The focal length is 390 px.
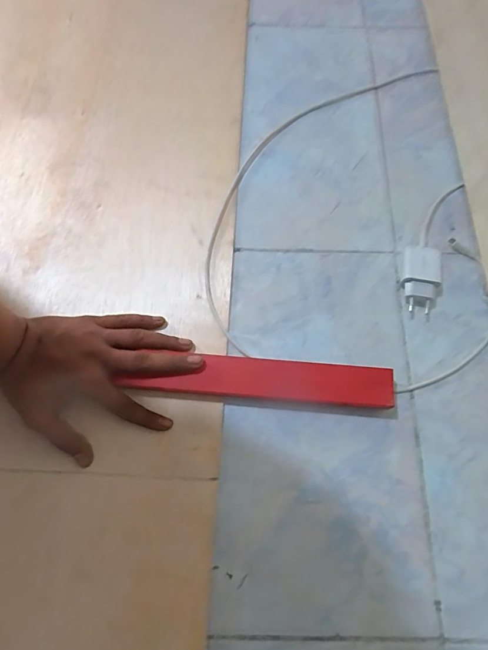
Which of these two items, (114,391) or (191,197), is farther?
(191,197)

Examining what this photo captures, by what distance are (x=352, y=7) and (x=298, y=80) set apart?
14.6 centimetres

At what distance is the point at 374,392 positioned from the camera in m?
0.396

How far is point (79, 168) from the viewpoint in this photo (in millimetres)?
516

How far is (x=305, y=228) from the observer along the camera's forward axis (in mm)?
482

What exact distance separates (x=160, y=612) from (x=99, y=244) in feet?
1.285

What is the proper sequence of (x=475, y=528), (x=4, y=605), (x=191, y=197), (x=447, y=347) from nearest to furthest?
(x=4, y=605) → (x=475, y=528) → (x=447, y=347) → (x=191, y=197)

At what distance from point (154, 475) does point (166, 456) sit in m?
0.021

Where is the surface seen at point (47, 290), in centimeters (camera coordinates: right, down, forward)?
(-22.7, -4.0, 45.2)

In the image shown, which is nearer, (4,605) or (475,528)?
(4,605)

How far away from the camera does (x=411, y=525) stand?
37.9cm

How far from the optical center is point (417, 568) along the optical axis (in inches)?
14.40

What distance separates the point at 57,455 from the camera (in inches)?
15.73

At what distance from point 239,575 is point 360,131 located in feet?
1.796

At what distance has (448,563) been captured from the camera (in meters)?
0.371

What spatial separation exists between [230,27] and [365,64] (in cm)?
23.2

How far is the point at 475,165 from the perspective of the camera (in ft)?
1.549

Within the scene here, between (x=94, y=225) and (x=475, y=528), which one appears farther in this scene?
(x=94, y=225)

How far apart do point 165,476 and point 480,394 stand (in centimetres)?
34.2

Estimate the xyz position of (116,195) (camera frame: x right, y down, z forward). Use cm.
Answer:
(-16.5, -16.7, 50.6)

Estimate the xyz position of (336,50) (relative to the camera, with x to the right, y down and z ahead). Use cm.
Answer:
(13.4, -39.7, 56.8)

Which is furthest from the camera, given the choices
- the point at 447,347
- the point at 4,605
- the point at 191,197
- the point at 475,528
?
the point at 191,197

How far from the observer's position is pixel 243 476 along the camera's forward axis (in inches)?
15.48
